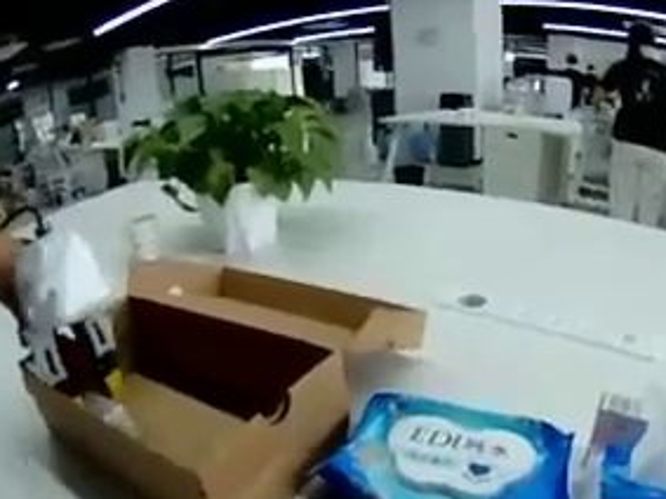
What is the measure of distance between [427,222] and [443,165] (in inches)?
152.86

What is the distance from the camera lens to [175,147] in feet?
2.665

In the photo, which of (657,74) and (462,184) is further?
(462,184)

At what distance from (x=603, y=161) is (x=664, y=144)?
0.508 metres

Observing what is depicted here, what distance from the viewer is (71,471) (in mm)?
381

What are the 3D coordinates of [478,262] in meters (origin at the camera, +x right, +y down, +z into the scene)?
(0.233, 0.015, 0.775)

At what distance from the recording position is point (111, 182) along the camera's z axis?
20.059 feet

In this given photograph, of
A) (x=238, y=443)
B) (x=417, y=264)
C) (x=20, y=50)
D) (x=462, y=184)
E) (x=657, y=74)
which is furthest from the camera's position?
(x=20, y=50)

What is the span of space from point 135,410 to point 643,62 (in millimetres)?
2921

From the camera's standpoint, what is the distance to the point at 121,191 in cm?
182.4

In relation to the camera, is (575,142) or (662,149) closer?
(662,149)

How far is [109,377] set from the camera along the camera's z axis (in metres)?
0.449

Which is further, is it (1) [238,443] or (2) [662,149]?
(2) [662,149]

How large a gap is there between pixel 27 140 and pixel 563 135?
6.029m

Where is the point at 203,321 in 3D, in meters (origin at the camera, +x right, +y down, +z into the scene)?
(-0.125, 0.066, 0.463)

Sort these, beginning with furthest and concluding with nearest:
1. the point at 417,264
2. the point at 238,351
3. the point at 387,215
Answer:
the point at 387,215
the point at 417,264
the point at 238,351

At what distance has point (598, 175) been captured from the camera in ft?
9.408

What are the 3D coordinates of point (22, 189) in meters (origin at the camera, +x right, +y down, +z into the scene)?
(-3.880, -0.995, 5.396)

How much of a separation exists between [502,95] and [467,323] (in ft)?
19.146

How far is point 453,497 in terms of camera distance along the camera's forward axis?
287 mm

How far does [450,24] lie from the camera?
529.8cm

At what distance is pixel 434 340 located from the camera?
55.1 cm

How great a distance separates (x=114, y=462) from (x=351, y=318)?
0.300 meters
